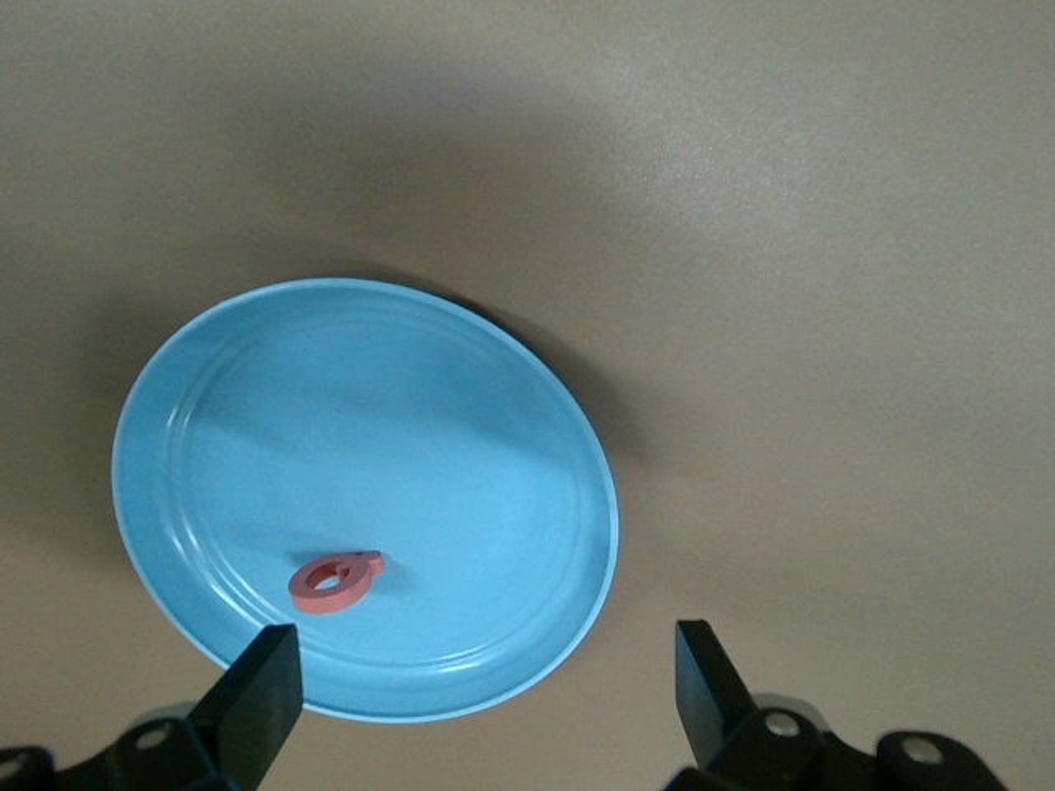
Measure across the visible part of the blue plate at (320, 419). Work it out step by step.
Physical size ≈ 19.2 cm
Opposite edges: (136, 385), (598, 612)
Size in pixels = √((598 − 136)² + (612 − 385)²) = 515 px
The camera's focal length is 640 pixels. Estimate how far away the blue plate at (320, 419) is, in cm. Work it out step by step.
Depth = focal length × physical size ÷ size in pixels = 640 × 19.2 ÷ 515 = 23.9 cm
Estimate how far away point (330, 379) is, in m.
0.245
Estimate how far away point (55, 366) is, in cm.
25.4
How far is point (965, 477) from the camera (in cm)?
24.9
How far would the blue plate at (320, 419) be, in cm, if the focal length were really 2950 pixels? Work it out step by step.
Depth = focal length × physical size ÷ size in pixels = 2950 × 19.2 ÷ 515 = 110.0 cm
